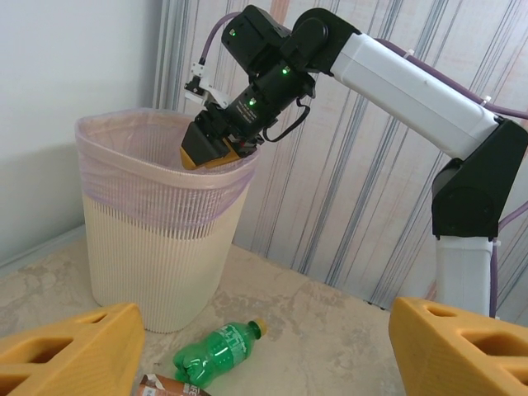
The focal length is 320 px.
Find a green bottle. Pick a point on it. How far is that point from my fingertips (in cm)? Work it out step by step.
Where the fingertips would meet: pixel (263, 313), depth ≈ 9.4 cm
Green bottle: pixel (202, 360), depth ≈ 44.4 cm
Ahead = object depth - fingertip depth = 44.4 - 9.4 = 35.0 cm
Right of the fingertips ≈ -8.2 cm
Down from the fingertips ≈ 19.5 cm
Straight-line distance = √(ahead² + right² + down²) = √(35.0² + (-8.2)² + 19.5²) = 40.9 cm
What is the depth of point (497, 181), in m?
0.324
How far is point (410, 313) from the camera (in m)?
0.081
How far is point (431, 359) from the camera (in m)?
0.072
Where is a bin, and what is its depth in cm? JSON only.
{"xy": [162, 220], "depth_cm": 43.5}
